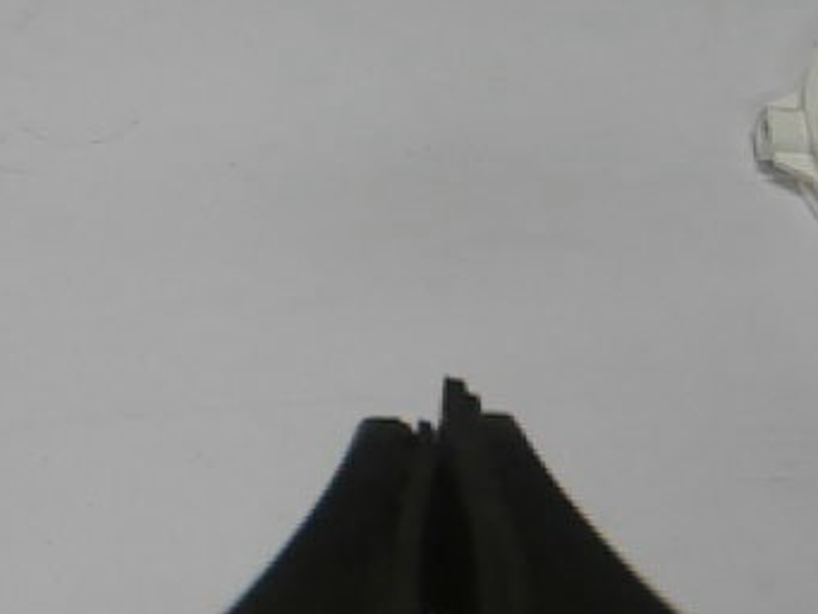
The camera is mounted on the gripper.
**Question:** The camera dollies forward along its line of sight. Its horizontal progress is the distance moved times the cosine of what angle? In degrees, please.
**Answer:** 61 degrees

